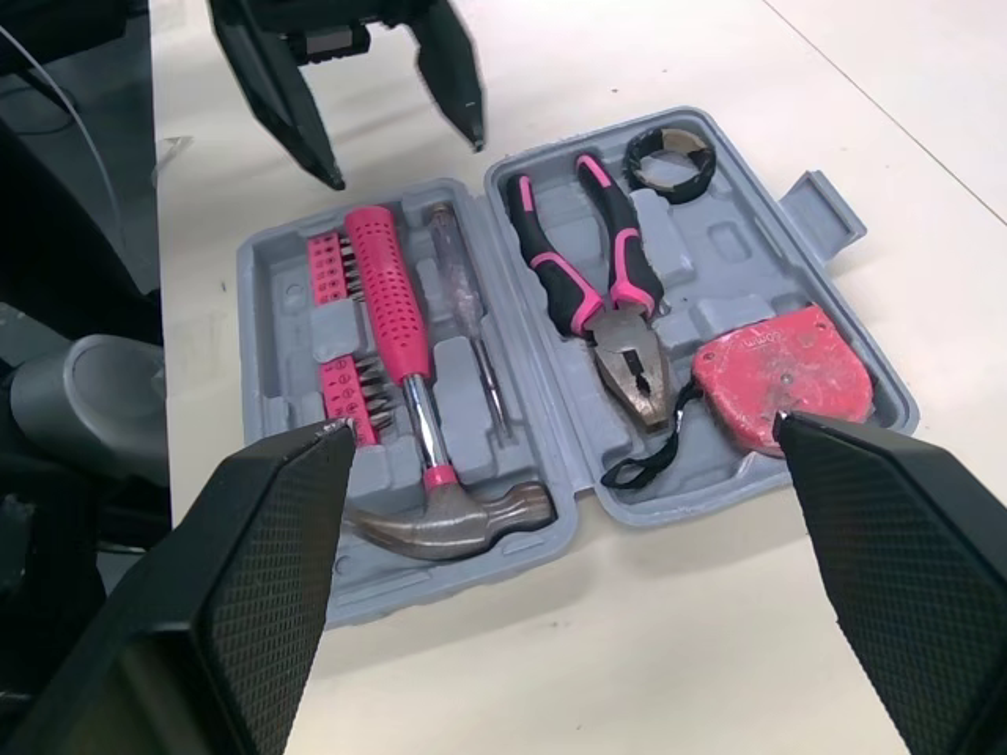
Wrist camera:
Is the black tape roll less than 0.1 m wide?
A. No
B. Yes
B
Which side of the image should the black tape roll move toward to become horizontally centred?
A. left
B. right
A
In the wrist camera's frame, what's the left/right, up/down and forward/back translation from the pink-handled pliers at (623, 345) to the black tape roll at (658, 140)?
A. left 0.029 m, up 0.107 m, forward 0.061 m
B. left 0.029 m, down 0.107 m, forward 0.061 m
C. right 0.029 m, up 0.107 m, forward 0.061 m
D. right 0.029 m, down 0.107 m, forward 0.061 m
C
